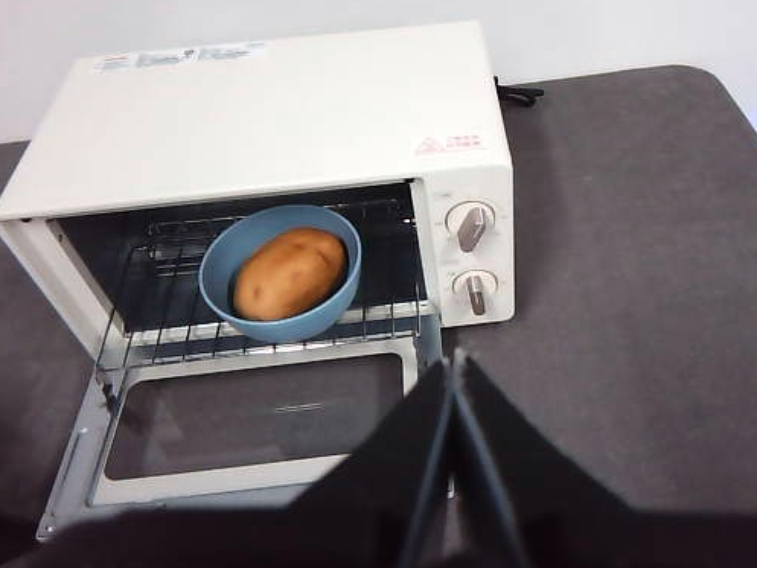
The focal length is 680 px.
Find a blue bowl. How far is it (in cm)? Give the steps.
Pixel: (226, 300)
Edge pixels: (280, 206), (280, 343)
Span in pixels = 343 - 206 = 137 px
Physical span: about 11.1 cm
Depth = focal length * physical span / span in pixels = 680 * 11.1 / 137 = 55.1 cm
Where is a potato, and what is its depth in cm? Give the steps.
Pixel: (287, 273)
Edge pixels: (237, 310), (341, 241)
Span in pixels = sqrt((341 - 237)^2 + (310 - 241)^2) = 125 px
Physical span: about 9.1 cm
Depth = focal length * physical span / span in pixels = 680 * 9.1 / 125 = 49.5 cm
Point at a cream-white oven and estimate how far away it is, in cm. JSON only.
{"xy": [277, 108], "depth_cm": 53.1}
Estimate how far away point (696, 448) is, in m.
0.534
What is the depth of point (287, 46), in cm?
59.8
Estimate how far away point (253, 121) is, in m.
0.521
